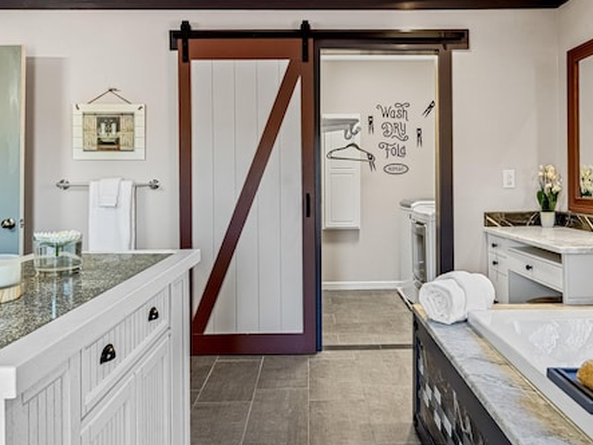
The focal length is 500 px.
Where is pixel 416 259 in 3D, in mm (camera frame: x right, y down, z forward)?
(1152, 345, 4754)

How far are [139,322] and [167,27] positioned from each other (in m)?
2.58

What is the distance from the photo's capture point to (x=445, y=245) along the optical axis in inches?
137

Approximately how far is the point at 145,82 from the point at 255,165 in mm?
955

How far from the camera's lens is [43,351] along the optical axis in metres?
0.90

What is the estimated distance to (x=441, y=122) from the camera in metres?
3.43

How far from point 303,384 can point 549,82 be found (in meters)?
2.62

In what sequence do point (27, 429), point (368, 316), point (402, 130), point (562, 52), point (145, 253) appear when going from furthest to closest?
point (402, 130), point (368, 316), point (562, 52), point (145, 253), point (27, 429)

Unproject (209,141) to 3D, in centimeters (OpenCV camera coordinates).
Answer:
(-59, -56, 346)

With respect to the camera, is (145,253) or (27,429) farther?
(145,253)

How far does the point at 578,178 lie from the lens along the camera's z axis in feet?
10.4

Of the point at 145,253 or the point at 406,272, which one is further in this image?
the point at 406,272

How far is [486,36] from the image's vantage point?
3370 millimetres

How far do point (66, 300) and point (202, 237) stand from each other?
7.45 feet

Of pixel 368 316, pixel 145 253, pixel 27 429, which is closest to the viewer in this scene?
pixel 27 429

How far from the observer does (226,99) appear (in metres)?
3.44

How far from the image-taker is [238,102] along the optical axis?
3.44m

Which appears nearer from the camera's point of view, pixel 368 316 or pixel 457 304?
pixel 457 304

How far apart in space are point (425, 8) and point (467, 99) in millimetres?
702

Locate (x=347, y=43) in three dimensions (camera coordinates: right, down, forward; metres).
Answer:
(0.35, -1.24, 3.39)

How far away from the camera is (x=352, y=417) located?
103 inches

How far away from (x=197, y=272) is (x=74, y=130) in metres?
1.29

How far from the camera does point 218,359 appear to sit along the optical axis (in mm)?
3490
